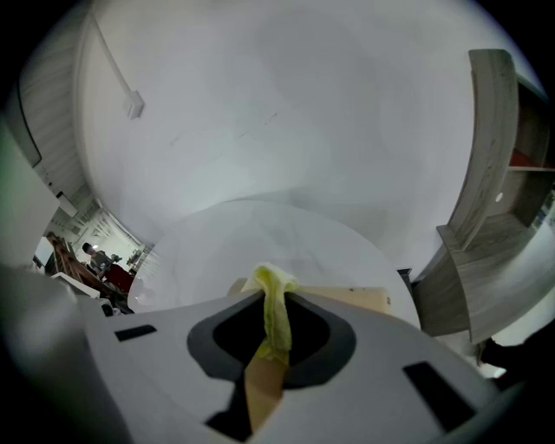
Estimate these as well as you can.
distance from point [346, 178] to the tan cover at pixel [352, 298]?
About 13.5 in
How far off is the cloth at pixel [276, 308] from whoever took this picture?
About 3.4 in
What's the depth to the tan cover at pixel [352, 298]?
About 3.3 in
